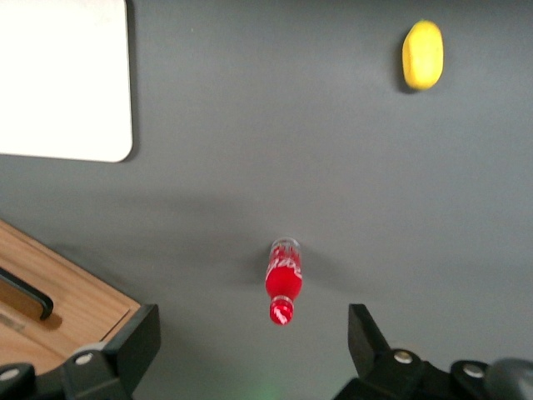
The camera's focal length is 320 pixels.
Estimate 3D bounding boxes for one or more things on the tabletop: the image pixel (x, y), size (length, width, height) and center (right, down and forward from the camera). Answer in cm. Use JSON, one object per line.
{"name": "red soda bottle", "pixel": [284, 277], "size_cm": [4.5, 4.4, 17.8], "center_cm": [2.5, 10.3, 46.1]}
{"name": "yellow oval object", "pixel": [422, 47], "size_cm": [8.6, 4.8, 4.2], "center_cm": [21.3, -19.9, 44.2]}

